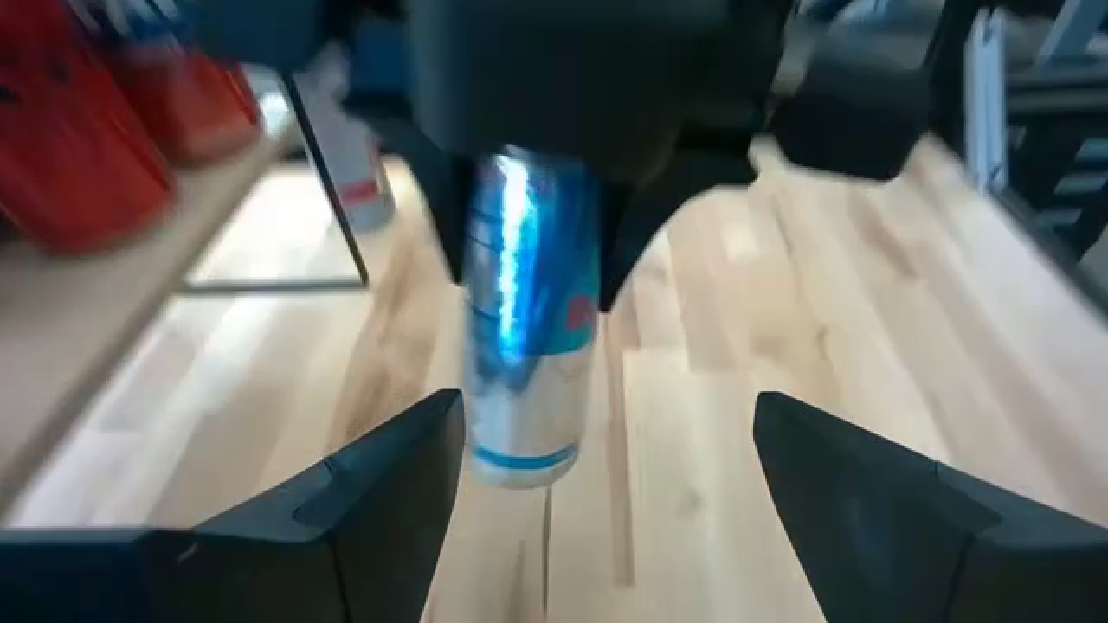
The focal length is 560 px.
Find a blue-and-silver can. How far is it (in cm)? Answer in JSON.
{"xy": [532, 251], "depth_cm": 17.6}
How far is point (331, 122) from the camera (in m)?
0.418
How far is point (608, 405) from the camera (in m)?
0.352
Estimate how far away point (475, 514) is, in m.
0.307
